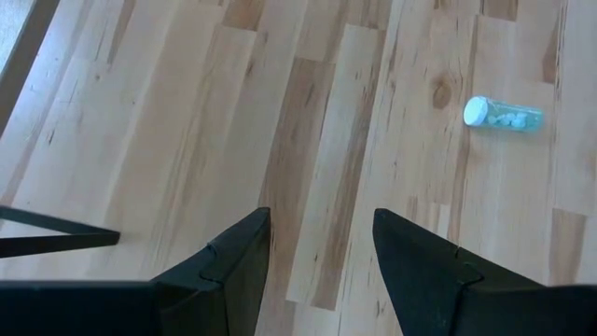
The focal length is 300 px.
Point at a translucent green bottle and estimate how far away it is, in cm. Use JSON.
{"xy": [488, 113], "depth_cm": 27.3}
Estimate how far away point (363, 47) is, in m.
0.31
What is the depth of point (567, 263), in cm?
26.9
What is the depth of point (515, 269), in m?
0.27
